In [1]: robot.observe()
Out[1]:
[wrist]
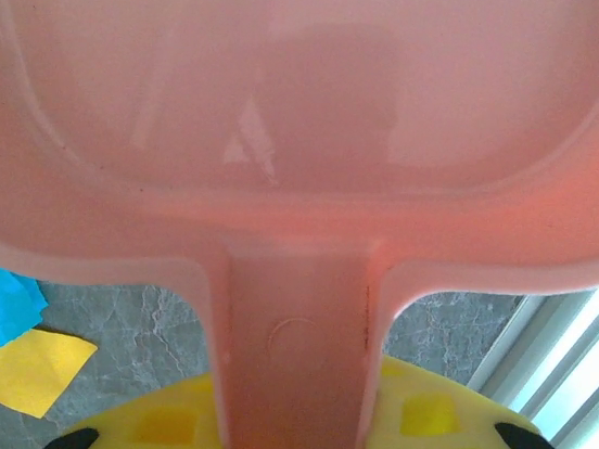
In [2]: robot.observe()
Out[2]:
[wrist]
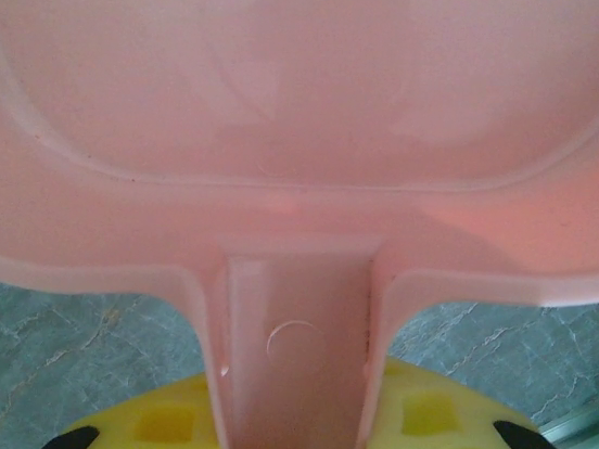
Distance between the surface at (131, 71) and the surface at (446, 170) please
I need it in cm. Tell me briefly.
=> It's about 6.2 cm.
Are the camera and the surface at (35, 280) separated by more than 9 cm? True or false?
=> False.
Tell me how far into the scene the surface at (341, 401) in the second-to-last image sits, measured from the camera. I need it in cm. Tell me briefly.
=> 6.6 cm.
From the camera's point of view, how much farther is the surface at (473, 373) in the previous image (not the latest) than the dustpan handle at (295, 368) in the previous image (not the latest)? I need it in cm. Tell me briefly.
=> The gap is 14.3 cm.
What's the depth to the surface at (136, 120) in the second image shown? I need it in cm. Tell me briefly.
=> 8.0 cm from the camera.
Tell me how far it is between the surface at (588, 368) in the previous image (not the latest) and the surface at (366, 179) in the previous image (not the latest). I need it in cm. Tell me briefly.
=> Estimated: 19.6 cm.
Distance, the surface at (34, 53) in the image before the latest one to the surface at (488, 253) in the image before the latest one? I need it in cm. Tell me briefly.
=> Somewhere around 8.9 cm.
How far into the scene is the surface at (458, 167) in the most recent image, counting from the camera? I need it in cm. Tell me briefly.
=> About 8.1 cm from the camera.
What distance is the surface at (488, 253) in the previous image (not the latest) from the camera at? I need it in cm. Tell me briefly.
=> It's 6.6 cm away.
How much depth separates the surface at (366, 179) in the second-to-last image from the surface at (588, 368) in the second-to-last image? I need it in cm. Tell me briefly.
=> Close to 12.6 cm.
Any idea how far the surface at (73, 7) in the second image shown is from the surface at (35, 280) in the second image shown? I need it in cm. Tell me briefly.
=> Close to 5.0 cm.
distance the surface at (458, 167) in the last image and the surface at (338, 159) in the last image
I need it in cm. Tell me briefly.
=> Close to 2.3 cm.
